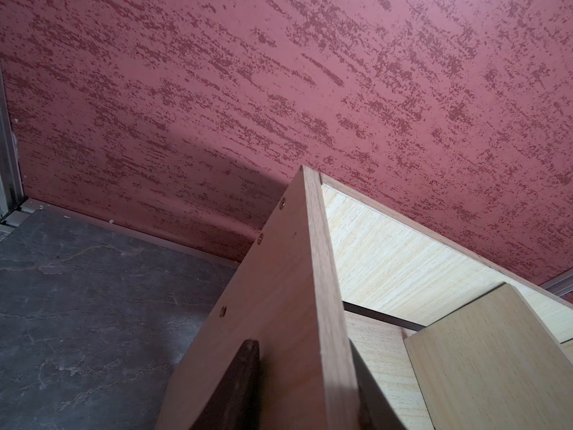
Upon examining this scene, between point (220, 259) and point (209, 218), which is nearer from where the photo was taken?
point (209, 218)

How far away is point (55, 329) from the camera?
32.3 centimetres

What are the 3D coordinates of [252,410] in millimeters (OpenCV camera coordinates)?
(-12, 64, 86)

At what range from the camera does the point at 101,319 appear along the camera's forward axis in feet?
1.155

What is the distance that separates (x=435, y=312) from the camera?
221mm

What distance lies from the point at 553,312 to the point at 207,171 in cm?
46.2

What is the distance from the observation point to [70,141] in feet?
1.221

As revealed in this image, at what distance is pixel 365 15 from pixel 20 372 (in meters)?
0.546

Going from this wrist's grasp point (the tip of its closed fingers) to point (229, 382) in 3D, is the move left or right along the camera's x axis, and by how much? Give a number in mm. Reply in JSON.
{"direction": "left", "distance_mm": 21}

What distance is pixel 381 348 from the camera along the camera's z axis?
0.236 metres

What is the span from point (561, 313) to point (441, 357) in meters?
0.132

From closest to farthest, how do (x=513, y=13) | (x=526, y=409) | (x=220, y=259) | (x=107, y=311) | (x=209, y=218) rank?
(x=526, y=409) → (x=513, y=13) → (x=107, y=311) → (x=209, y=218) → (x=220, y=259)

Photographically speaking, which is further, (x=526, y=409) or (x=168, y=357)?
(x=168, y=357)

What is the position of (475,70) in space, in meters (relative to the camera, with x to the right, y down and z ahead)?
(0.252, -0.181, 0.307)

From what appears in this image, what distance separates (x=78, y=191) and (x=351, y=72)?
18.75 inches

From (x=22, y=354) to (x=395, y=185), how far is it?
56.0 cm

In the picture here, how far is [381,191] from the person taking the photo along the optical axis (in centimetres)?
43.6

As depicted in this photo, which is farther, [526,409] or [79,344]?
[79,344]

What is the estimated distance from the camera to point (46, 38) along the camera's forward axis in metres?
0.292

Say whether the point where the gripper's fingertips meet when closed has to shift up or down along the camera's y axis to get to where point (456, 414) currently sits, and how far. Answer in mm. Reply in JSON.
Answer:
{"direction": "down", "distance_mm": 106}

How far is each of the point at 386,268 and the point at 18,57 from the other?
0.469 metres

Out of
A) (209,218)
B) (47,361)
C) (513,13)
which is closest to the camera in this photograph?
(513,13)

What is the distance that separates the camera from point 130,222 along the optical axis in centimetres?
47.7

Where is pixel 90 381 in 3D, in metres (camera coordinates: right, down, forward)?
(-0.239, 0.191, 0.308)

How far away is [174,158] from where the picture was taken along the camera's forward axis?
39.1cm

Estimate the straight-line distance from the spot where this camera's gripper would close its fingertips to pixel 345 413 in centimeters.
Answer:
3.7

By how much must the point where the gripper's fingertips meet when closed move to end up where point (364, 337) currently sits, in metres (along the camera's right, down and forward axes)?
(0.071, 0.062, 0.137)
